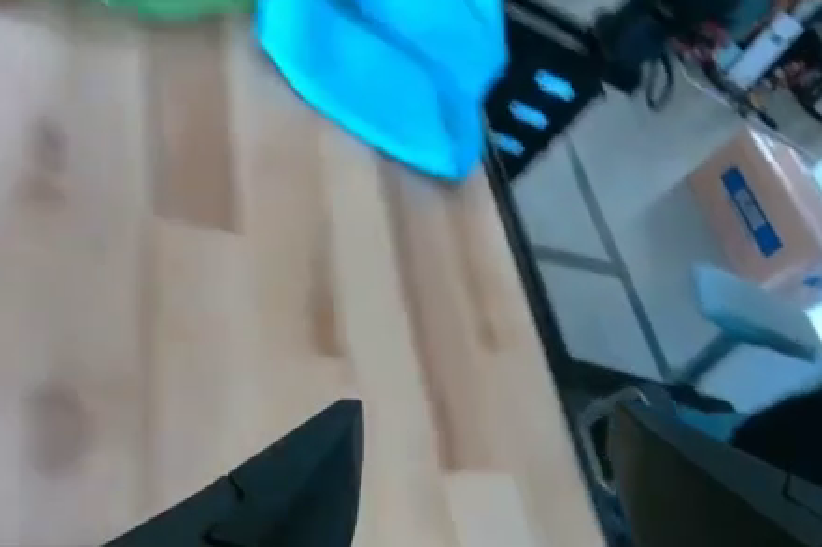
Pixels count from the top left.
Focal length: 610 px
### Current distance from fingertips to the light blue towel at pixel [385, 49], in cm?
35.7 centimeters

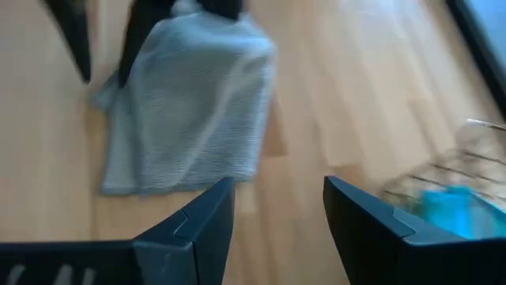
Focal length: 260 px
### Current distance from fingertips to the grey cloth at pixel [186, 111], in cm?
16.8 centimeters

